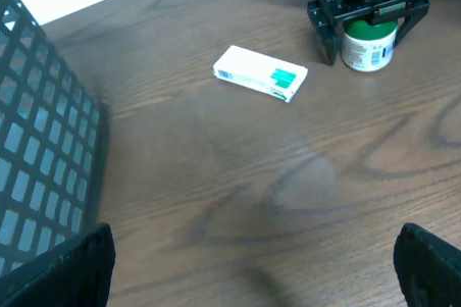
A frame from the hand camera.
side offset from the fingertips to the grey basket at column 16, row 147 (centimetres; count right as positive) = -20.9
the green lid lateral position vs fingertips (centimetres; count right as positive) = +12.6
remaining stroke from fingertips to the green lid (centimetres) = 33.8
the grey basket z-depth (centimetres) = 28.9
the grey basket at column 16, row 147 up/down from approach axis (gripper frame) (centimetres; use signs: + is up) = -7.4
